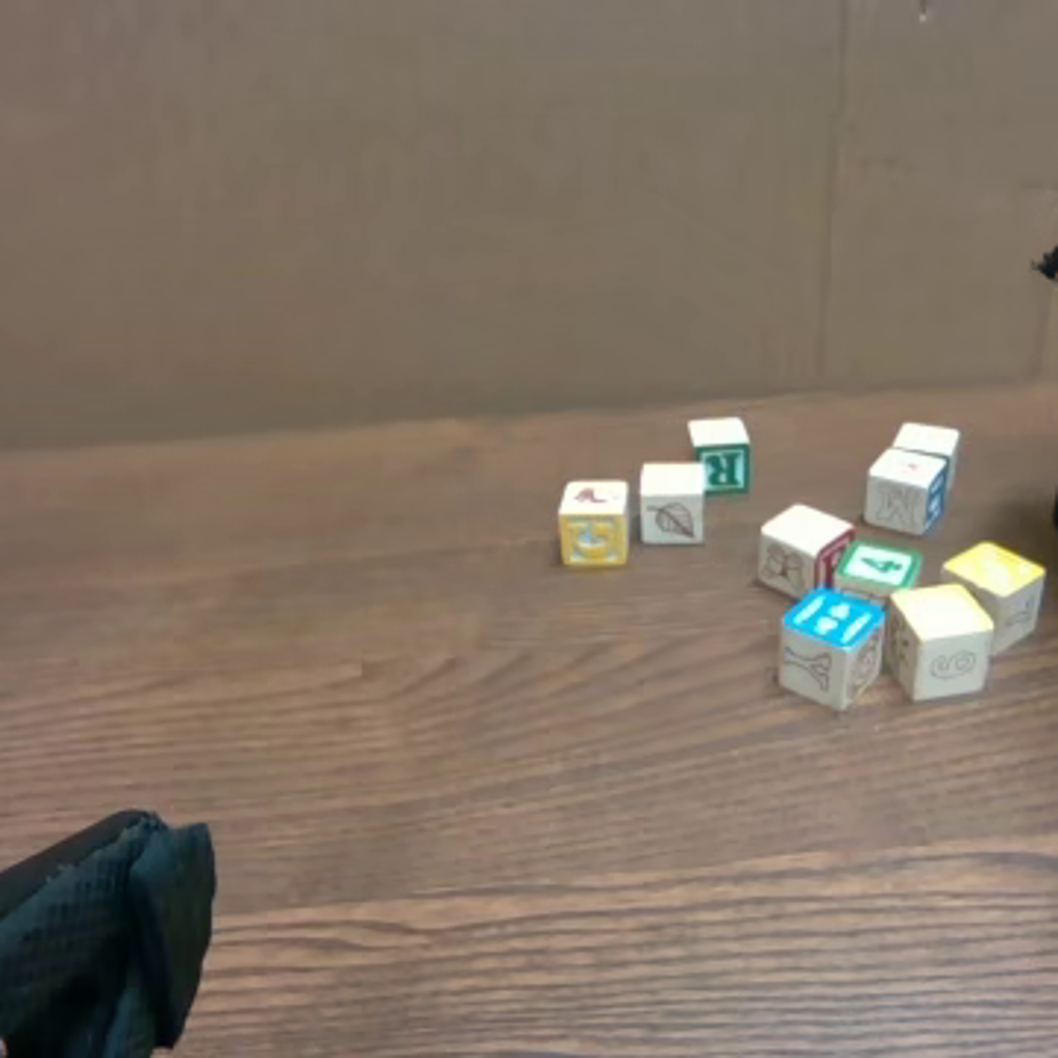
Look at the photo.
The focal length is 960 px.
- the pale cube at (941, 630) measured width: 37 millimeters
